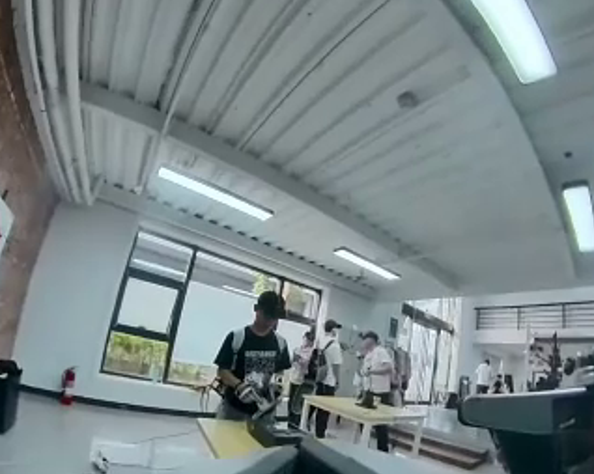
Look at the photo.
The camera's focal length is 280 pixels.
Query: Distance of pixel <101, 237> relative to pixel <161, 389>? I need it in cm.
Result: 225.3 cm
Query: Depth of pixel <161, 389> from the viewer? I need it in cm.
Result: 329.4 cm
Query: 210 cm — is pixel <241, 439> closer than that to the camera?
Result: yes
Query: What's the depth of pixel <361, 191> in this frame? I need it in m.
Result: 2.956 m
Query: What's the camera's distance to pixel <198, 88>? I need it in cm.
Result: 206.0 cm
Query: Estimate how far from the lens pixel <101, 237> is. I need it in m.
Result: 3.435 m
